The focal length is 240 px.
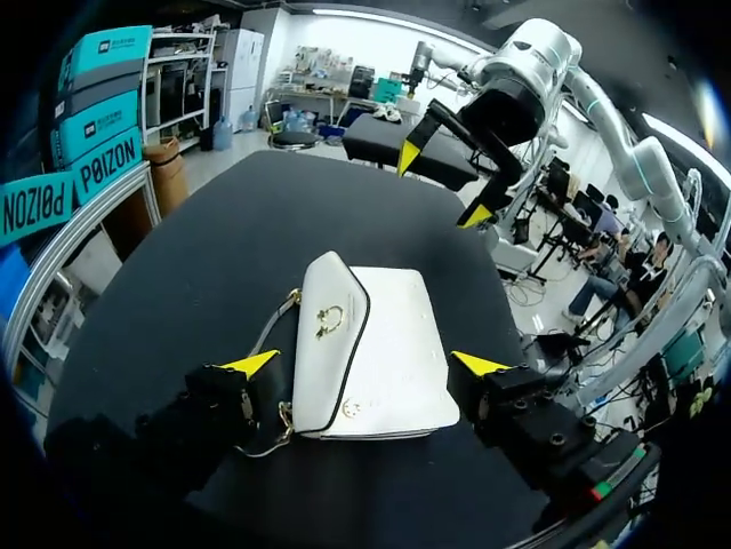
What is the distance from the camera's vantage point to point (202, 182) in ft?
6.650

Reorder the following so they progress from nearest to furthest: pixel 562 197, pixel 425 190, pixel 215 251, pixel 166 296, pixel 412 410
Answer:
pixel 412 410
pixel 166 296
pixel 215 251
pixel 425 190
pixel 562 197

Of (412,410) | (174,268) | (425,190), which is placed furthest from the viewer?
(425,190)

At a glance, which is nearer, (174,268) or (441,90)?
(174,268)

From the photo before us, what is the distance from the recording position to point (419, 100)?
3718 millimetres

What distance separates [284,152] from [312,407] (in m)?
0.755

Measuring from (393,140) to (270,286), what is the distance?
1125mm

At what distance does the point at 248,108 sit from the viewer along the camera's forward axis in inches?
136.87

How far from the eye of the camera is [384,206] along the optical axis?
0.539 meters

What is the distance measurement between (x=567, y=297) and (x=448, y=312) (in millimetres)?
2641

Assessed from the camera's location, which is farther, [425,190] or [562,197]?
[562,197]

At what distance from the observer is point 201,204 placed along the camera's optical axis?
0.409 meters

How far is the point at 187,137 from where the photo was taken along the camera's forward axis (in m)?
2.538

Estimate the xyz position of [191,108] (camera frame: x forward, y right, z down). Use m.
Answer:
(2.175, -2.497, -2.356)

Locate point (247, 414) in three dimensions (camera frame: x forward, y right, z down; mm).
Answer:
(69, -42, 51)

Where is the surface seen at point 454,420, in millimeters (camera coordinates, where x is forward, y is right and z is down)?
(174, 78, 131)

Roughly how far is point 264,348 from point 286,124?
4027 millimetres

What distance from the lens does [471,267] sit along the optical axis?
0.446m

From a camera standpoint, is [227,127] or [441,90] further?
[441,90]

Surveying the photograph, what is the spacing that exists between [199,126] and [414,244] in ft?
13.415

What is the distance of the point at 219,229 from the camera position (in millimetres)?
368

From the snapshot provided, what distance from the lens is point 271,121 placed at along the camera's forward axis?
4.484ft

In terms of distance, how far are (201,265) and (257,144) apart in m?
3.676
